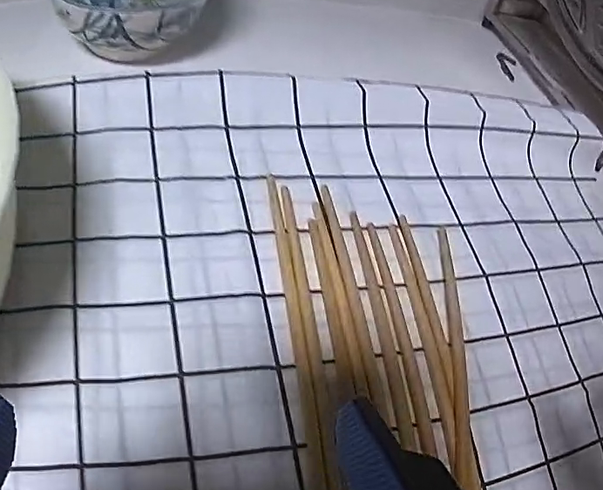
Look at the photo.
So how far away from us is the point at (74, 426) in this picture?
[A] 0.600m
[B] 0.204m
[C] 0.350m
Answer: [B]
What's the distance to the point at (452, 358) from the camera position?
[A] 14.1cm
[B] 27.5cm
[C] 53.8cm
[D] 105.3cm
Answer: [B]
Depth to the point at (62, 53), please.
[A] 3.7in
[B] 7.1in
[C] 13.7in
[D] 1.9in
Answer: [C]
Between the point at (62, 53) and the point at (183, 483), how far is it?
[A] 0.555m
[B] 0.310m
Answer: [B]
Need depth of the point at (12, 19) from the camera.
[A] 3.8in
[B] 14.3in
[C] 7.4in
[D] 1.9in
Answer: [B]
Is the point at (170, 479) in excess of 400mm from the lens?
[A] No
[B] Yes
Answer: [A]
